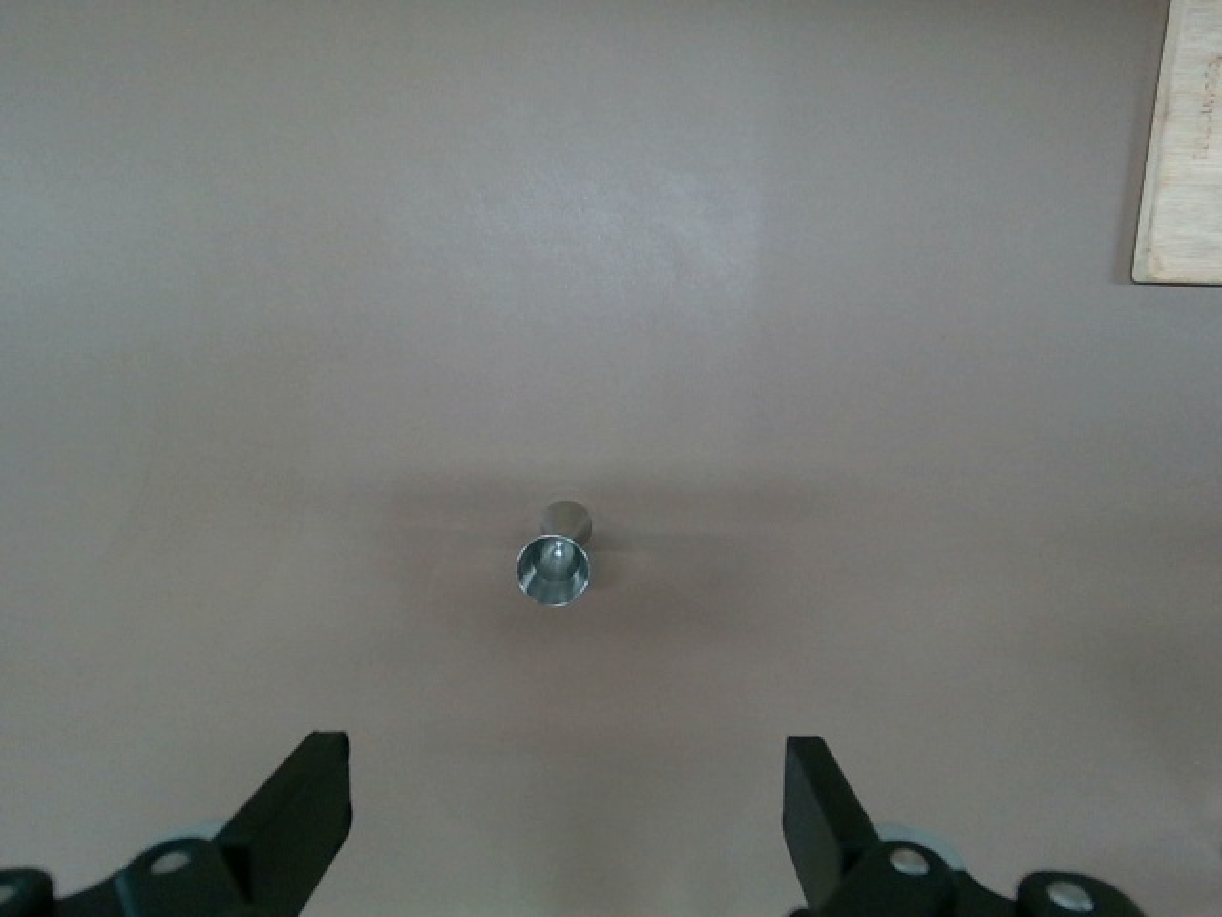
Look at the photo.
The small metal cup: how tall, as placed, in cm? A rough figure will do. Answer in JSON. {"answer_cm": 11}
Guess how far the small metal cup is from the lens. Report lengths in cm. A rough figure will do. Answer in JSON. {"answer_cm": 50}
